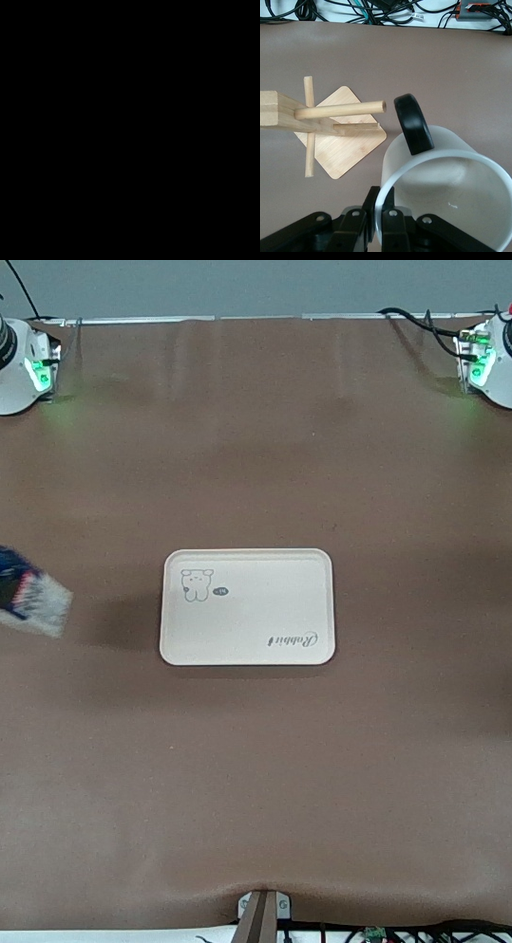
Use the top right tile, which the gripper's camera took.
[INFO] the surface at (455, 25) vs the black handle at (412, 124) depth delta (m): 0.39
[INFO] distance to the surface at (443, 43) minus distance to the surface at (448, 169) (m): 0.30
[INFO] more distant: the surface at (439, 89) or the rack peg at (340, 110): surface at (439, 89)
[INFO] depth to the surface at (452, 35) (m): 0.52
[INFO] the surface at (335, 82) distance from lens (m): 0.49
[INFO] the surface at (300, 82) depth from viewpoint (m): 0.49
